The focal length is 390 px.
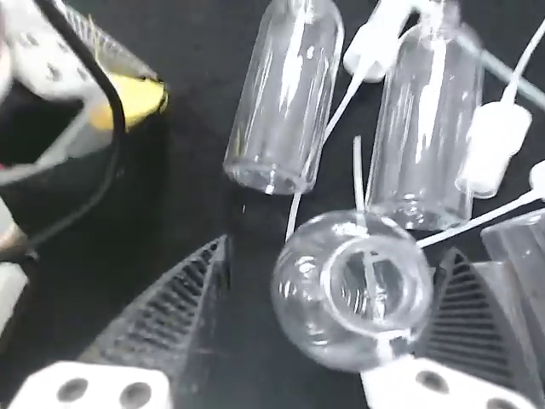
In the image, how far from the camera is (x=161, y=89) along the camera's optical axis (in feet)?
0.615

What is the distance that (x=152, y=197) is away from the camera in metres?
0.192

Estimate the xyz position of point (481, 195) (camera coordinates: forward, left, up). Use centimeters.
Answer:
(18.3, -10.1, 0.2)

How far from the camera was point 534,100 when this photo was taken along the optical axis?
19.5 cm

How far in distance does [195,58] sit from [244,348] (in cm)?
15.1

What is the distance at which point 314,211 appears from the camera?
0.609 feet

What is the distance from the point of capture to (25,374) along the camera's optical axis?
17.3 cm

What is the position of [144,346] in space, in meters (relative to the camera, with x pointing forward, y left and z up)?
(0.089, 0.028, -0.034)

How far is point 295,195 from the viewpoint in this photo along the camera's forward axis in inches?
7.40

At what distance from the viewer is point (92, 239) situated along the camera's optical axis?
0.617 ft

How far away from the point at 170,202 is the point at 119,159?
0.036m

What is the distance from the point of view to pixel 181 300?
4.14 inches

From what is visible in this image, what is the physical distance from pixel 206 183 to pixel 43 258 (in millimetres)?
85

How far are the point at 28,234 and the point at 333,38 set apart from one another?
0.175 m

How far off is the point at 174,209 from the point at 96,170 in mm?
46

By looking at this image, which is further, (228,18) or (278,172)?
(228,18)

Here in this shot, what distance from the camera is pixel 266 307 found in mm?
177

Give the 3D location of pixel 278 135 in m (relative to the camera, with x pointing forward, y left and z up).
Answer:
(0.166, -0.005, 0.027)
